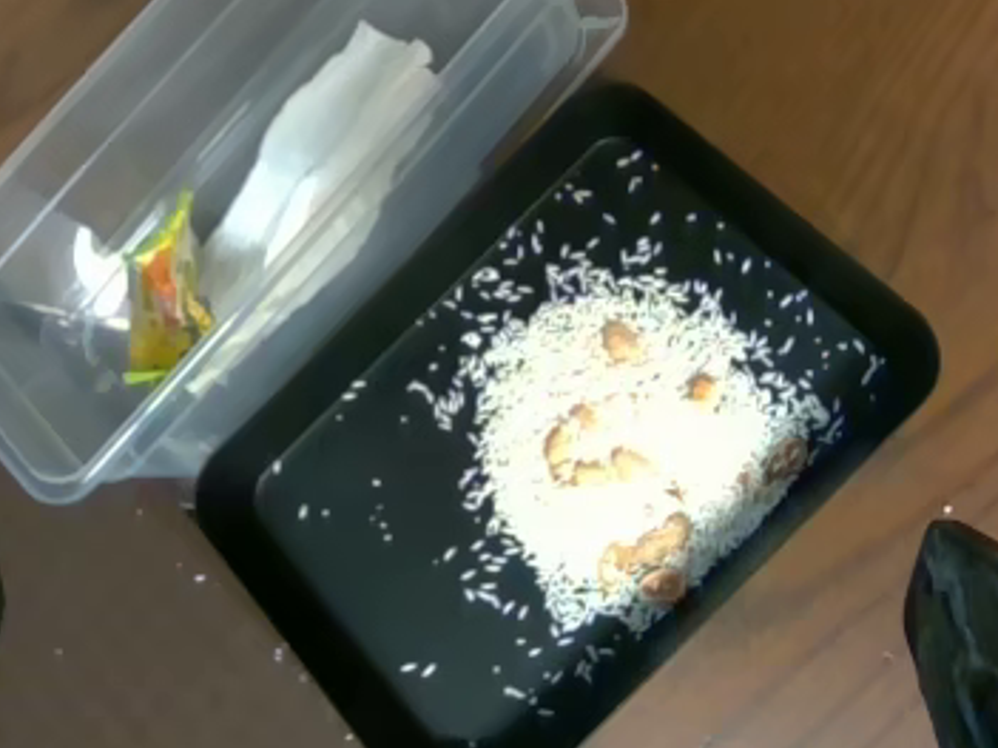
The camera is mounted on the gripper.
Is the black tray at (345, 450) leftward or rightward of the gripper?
Left, that's it.
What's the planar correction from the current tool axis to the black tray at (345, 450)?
Move 4.6 cm left and 18.6 cm down.
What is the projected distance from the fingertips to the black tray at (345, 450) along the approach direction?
28.1 cm.
